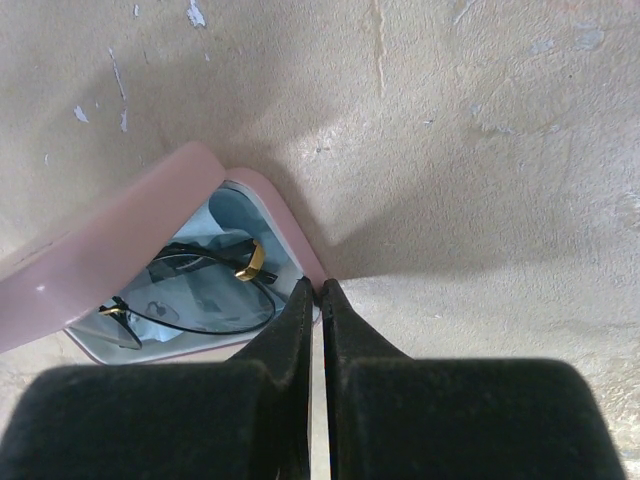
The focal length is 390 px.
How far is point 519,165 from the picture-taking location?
11.4 cm

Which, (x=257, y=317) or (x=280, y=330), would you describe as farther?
(x=257, y=317)

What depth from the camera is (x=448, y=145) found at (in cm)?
11.8

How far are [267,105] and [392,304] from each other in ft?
0.283

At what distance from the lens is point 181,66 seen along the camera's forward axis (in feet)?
0.438

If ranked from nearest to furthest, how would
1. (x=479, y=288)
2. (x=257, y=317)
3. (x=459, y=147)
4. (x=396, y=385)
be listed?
(x=396, y=385) < (x=459, y=147) < (x=479, y=288) < (x=257, y=317)

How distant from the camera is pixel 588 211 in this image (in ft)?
0.373

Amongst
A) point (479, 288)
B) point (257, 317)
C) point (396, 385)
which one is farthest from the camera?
point (257, 317)

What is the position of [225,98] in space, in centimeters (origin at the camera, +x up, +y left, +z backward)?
(5.0, 3.5, -13.4)

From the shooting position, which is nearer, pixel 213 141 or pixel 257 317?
pixel 213 141

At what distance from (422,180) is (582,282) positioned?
61 millimetres

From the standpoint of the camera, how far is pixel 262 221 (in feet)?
0.471

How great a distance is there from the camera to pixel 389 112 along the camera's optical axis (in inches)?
4.67

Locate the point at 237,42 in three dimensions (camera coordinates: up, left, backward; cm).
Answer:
(6.4, 2.8, -12.3)

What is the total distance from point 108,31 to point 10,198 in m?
0.120

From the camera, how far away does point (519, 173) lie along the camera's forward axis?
115 millimetres

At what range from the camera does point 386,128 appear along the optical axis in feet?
0.398

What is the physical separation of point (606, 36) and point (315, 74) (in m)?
0.076

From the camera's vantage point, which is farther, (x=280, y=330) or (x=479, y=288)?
(x=479, y=288)

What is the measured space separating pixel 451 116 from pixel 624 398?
0.120m

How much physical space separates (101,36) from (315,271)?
0.114m

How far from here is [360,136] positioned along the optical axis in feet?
0.410

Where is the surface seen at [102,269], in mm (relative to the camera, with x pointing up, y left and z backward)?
(-6, 54, -94)
